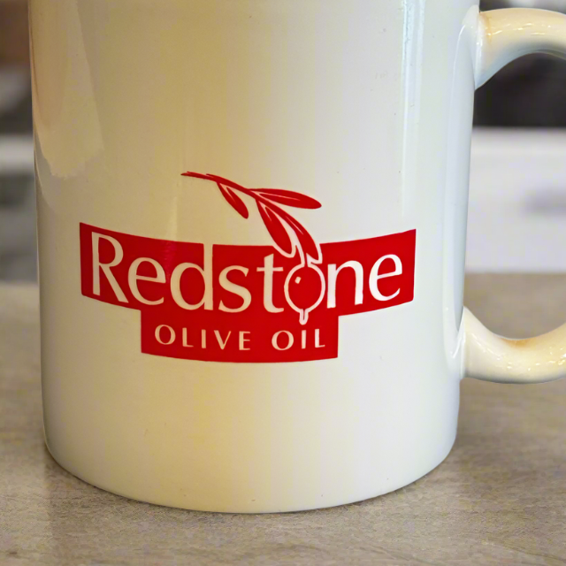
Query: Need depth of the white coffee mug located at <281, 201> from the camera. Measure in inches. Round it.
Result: 10
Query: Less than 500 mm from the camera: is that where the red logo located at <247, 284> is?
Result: yes
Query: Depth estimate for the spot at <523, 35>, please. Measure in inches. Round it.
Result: 11
